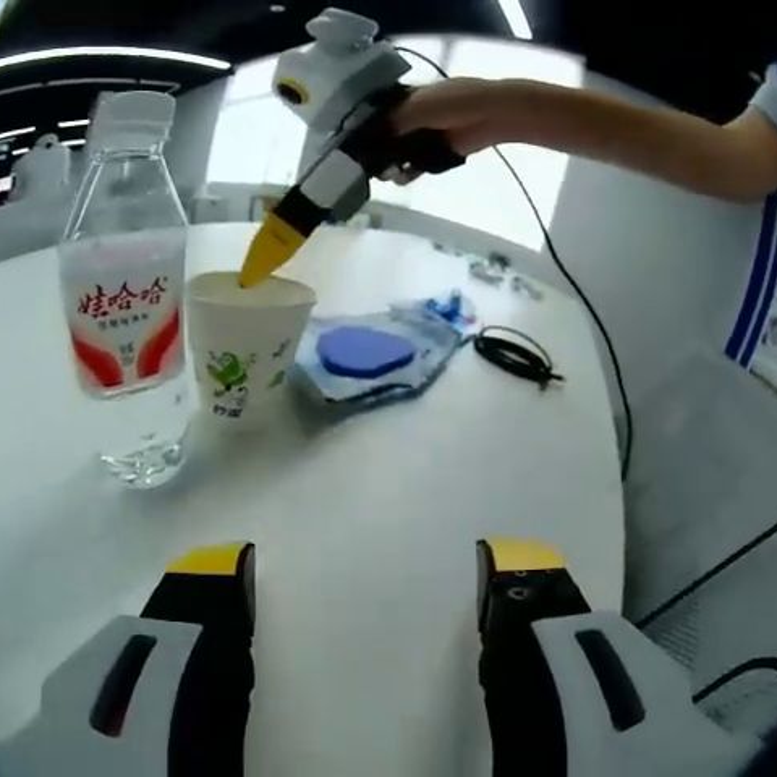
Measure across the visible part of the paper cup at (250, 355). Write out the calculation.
True span ≈ 8.1 cm
Endpoints: (250, 288), (250, 426)
Span in pixels = 426 - 288 = 138 px
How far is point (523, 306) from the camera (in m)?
0.779
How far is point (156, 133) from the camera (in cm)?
7.9
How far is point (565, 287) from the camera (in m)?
1.932
